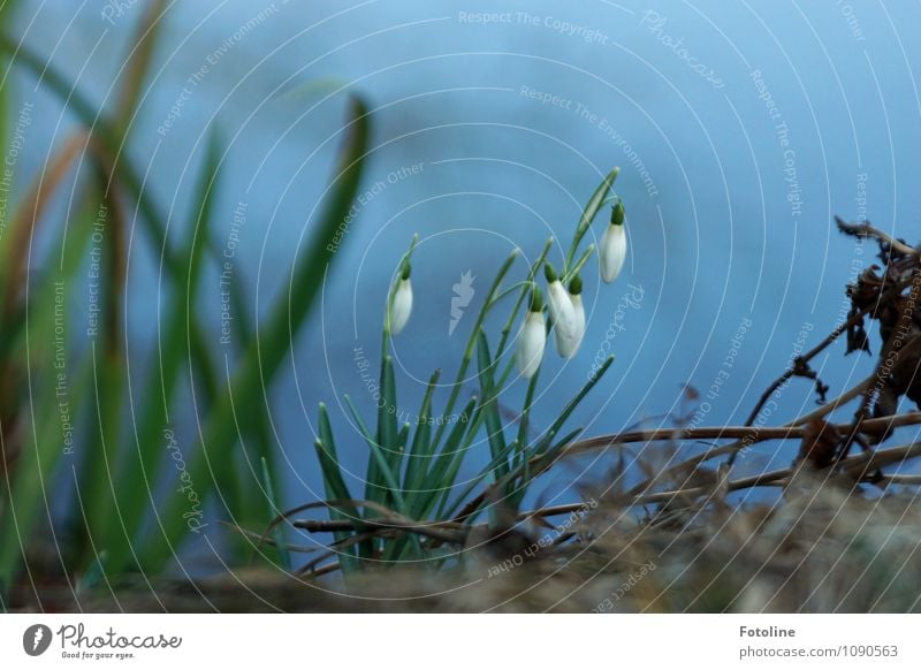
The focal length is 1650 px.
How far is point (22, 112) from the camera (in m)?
0.48
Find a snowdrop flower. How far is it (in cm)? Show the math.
Pixel: (532, 337)
Endpoints: (526, 378), (538, 288)
Apparent span = sqrt((538 - 526)^2 + (378 - 288)^2) = 91 px
Actual span: about 2.6 cm
Depth = focal length * actual span / apparent span = 1650 * 2.6 / 91 = 47.1 cm
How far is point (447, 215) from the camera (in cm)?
48.6
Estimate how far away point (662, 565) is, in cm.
48.0
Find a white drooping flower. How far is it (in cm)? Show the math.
Pixel: (560, 307)
Endpoints: (548, 263), (564, 355)
Apparent span = sqrt((564 - 548)^2 + (355 - 263)^2) = 93 px
Actual span: about 2.7 cm
Depth = focal length * actual span / apparent span = 1650 * 2.7 / 93 = 47.9 cm
